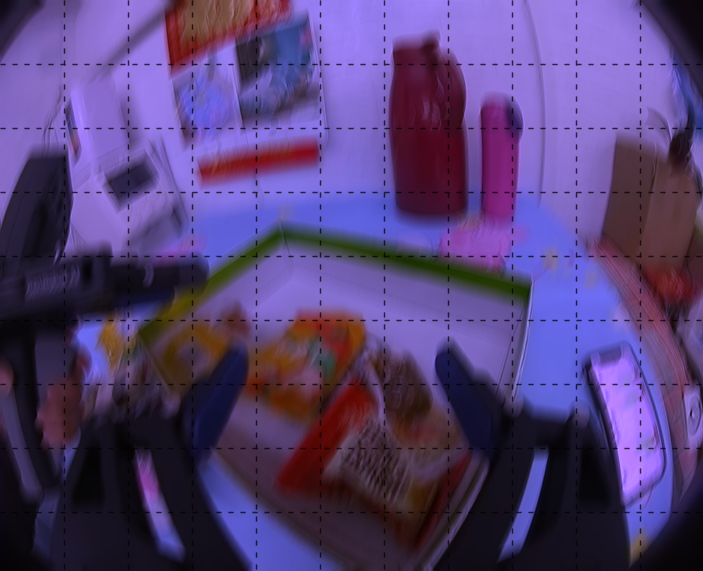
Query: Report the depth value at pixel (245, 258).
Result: Approximately 28.8 centimetres
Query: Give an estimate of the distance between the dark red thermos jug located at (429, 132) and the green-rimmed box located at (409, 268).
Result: Approximately 24.6 centimetres
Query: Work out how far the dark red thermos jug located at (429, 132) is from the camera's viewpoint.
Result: Approximately 34.5 centimetres
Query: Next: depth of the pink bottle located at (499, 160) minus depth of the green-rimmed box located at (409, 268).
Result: Approximately 9.3 centimetres
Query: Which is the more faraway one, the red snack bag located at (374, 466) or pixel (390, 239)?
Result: Pixel (390, 239)
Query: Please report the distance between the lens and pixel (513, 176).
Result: Approximately 33.0 centimetres
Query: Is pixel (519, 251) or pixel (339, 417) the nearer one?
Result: Pixel (339, 417)
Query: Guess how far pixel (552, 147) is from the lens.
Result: Approximately 36.9 centimetres
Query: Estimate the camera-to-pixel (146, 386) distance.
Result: Approximately 17.4 centimetres
